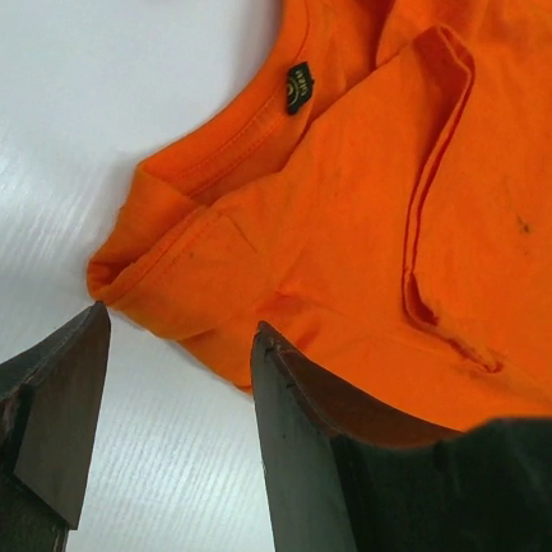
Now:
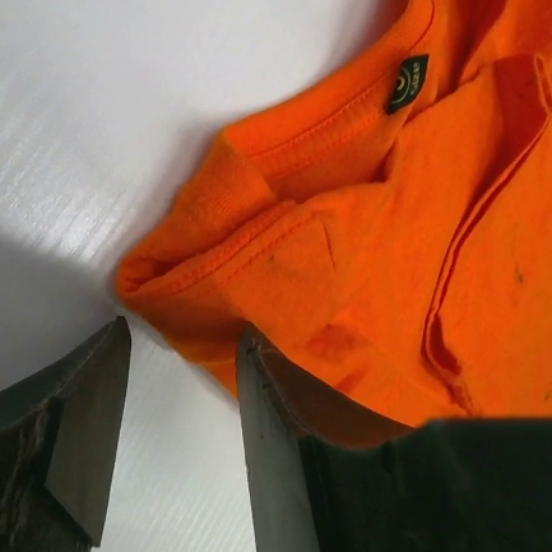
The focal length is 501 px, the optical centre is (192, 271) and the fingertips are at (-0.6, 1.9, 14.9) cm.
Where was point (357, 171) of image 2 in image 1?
[270, 166]
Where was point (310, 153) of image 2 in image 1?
[230, 161]
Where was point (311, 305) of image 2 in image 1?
[241, 284]
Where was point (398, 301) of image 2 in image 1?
[354, 267]
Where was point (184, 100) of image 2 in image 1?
[111, 147]
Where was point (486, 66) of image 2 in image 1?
[406, 45]
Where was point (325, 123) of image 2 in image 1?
[239, 134]
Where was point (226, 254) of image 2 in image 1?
[152, 259]
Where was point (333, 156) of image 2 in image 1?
[251, 158]
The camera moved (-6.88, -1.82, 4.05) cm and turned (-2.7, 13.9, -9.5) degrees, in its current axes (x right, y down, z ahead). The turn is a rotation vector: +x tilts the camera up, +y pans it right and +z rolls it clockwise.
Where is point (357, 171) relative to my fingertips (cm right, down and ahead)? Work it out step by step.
Same point in image 1: (270, 166)
Lens distortion: small
Corrected for the turn = (270, 166) rotated by (2.7, -13.9, 9.5) degrees = (167, 147)
Parallax in x = 167 - 357 = -190 px
Pixels from centre = 167 - 192 = -25 px
Depth = (focal length × move right - pixels from centre × move ahead) / parallax = (501 × (-6.88) - (-25) × 4.05) / (-190) = (-3446.88 - (-101.25)) / (-190) = -3345.63 / (-190) = 17.6 cm
Right of the camera = (x - centre x) × depth / focal length = (357 - 192) × 17.6 / 501 = 5.8 cm
Down from the camera = (y - centre y) × depth / focal length = (171 - 271) × 17.6 / 501 = -3.5 cm
From the fingertips = (right, down, depth) - fingertips = (5.8, -3.5, 17.6) - (-0.6, 1.9, 14.9) = (6.4, -5.4, 2.7) cm
Would closing now pinch that exact spot? no
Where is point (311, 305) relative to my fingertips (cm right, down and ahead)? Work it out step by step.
Same point in image 1: (241, 284)
Lens distortion: small
Corrected for the turn = (241, 284) rotated by (2.7, -13.9, 9.5) degrees = (118, 258)
Parallax in x = 118 - 311 = -193 px
Pixels from centre = 118 - 192 = -74 px
Depth = (focal length × move right - pixels from centre × move ahead) / parallax = (501 × (-6.88) - (-74) × 4.05) / (-193) = (-3446.88 - (-299.7)) / (-193) = -3147.18 / (-193) = 16.3 cm
Right of the camera = (x - centre x) × depth / focal length = (311 - 192) × 16.3 / 501 = 3.9 cm
Down from the camera = (y - centre y) × depth / focal length = (305 - 271) × 16.3 / 501 = 1.1 cm
From the fingertips = (right, down, depth) - fingertips = (3.9, 1.1, 16.3) - (-0.6, 1.9, 14.9) = (4.5, -0.8, 1.4) cm
Would closing now pinch that exact spot? maybe
